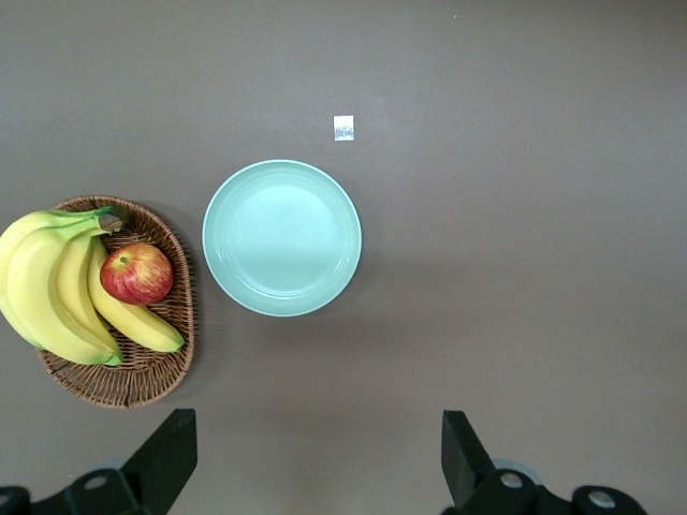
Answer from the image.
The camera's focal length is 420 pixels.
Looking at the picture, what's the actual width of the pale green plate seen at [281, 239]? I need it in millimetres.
199

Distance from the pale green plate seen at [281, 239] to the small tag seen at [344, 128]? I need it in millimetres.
161

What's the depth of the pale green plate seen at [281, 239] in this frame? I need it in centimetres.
53.7

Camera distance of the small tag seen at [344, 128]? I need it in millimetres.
519

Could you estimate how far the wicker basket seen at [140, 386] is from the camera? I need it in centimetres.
55.6

